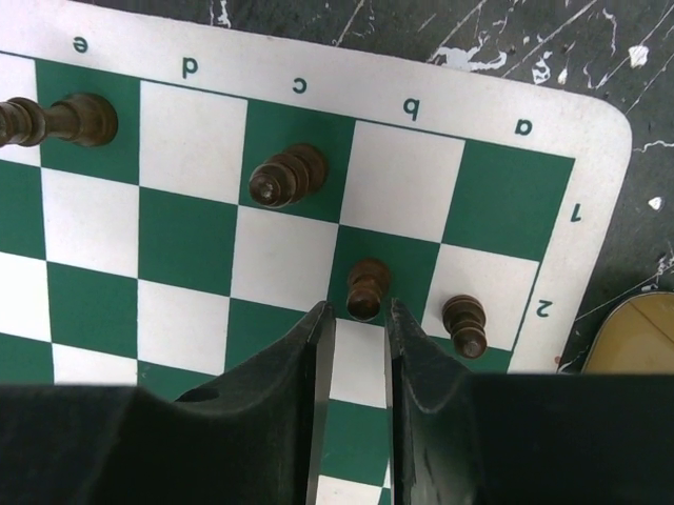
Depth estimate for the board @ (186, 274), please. 7.1 inches
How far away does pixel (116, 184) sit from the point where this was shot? 6.8 inches
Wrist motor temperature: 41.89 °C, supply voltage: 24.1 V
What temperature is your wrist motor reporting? 41.89 °C
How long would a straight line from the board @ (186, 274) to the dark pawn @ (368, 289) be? 3.0 inches
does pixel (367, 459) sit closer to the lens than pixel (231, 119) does no
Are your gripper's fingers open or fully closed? Slightly open
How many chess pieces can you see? Four
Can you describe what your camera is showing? Dark gripper fingers are over a green and white chessboard with a few dark brown chess pieces on it, resting on a black marbled surface.
